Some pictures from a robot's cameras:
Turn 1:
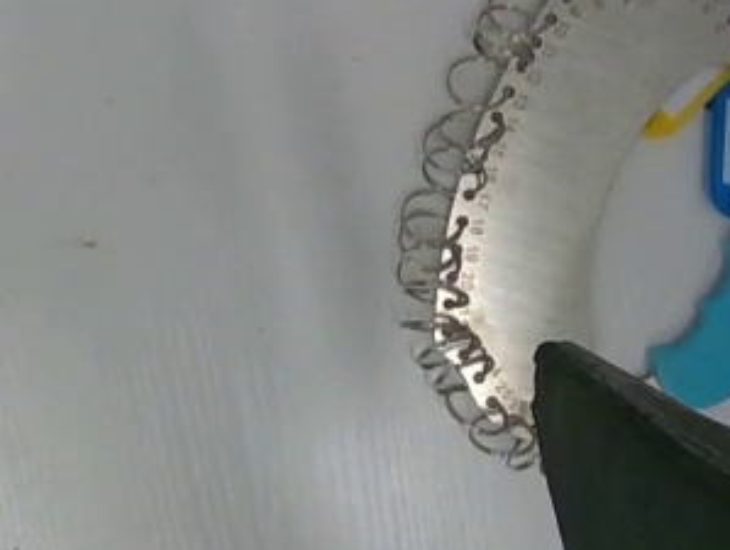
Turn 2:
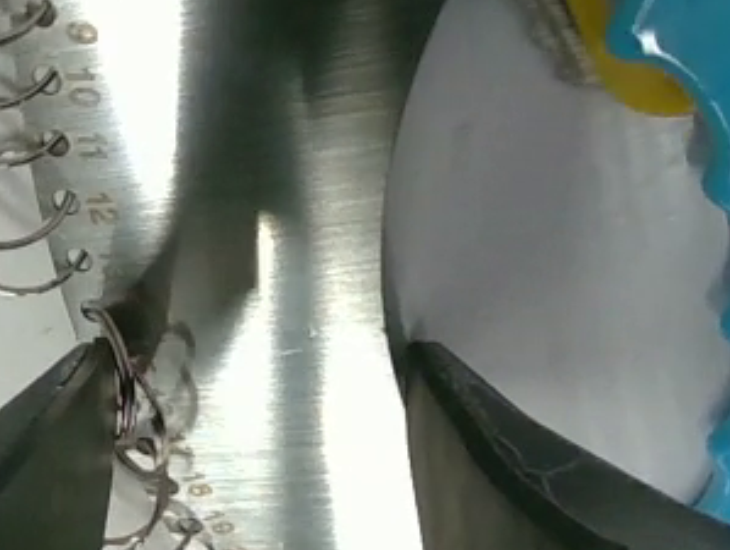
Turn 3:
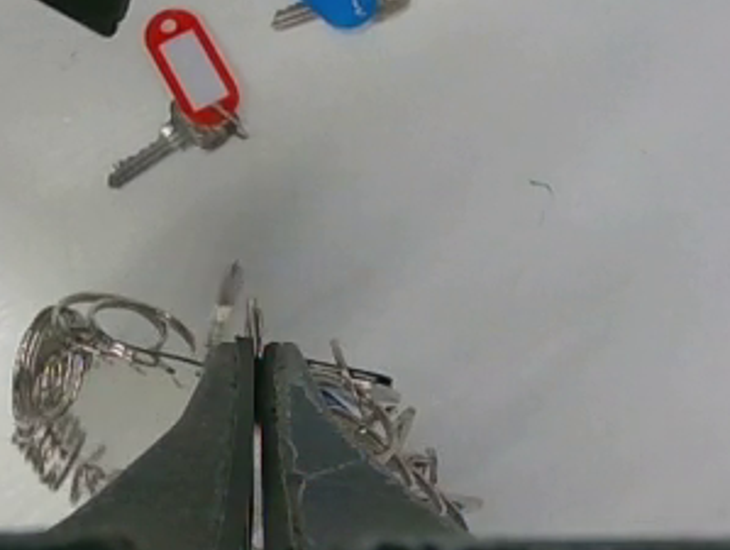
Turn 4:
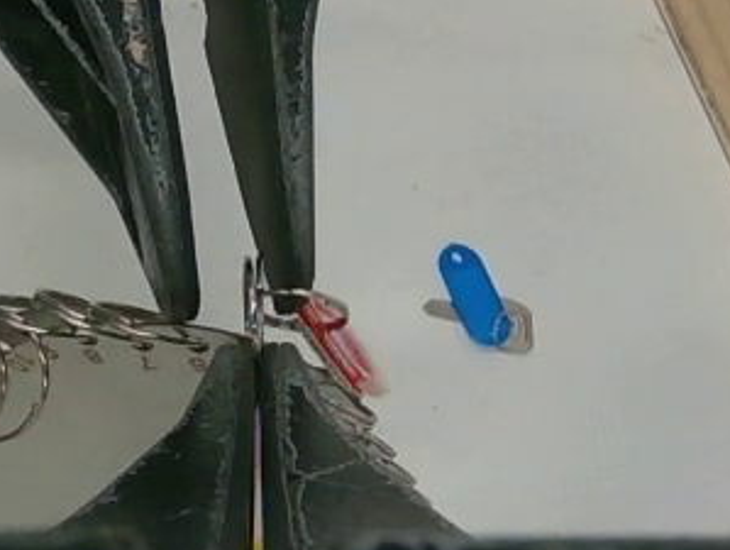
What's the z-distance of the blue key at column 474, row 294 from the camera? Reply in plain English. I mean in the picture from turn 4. The blue key at column 474, row 294 sits about 418 mm away.
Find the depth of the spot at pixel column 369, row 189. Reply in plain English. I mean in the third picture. It's 345 mm away.
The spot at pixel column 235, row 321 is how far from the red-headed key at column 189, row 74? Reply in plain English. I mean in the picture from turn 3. 92 mm or so.
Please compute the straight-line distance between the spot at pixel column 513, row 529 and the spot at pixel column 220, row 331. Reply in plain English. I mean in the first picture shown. approx 123 mm
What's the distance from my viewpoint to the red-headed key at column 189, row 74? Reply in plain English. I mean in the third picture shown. Close to 342 mm.
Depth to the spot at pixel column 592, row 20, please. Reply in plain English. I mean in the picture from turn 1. It's roughly 341 mm from the lens.
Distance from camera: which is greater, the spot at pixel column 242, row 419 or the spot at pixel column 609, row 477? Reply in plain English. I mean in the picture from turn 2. The spot at pixel column 242, row 419 is farther.
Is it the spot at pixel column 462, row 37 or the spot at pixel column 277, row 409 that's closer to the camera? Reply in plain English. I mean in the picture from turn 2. the spot at pixel column 462, row 37
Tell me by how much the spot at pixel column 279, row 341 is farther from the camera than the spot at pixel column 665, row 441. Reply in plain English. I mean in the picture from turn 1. Depth difference is 224 mm.
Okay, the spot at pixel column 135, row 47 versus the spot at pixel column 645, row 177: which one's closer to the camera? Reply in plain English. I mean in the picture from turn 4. The spot at pixel column 135, row 47 is nearer the lens.
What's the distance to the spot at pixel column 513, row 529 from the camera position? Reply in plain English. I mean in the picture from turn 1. Depth: 339 mm.
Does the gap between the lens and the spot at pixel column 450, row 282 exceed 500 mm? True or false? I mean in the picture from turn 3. false
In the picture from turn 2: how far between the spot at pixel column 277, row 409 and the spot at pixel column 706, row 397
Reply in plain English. About 66 mm, straight-line.
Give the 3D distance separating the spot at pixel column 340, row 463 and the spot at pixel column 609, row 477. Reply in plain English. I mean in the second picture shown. Best guess: 70 mm.
